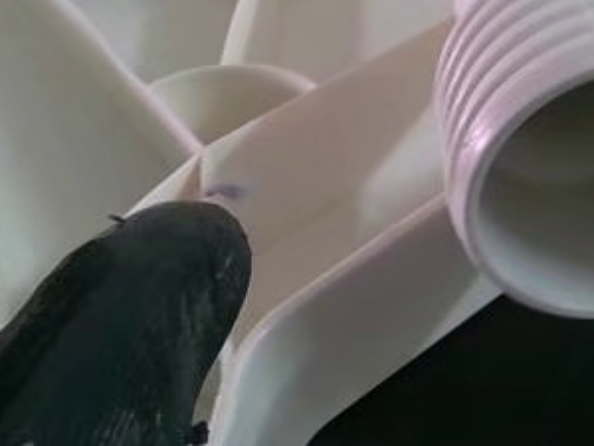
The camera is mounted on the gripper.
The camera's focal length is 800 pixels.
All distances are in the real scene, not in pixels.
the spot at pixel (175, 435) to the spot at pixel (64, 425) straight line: 1.8 cm
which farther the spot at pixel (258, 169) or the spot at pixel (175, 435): The spot at pixel (258, 169)
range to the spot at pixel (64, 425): 6.6 cm
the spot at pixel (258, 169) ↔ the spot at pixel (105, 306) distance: 10.6 cm
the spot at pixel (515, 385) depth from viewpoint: 15.3 cm
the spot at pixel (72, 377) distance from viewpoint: 6.8 cm
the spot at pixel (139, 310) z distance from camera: 7.8 cm
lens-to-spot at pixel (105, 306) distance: 7.5 cm
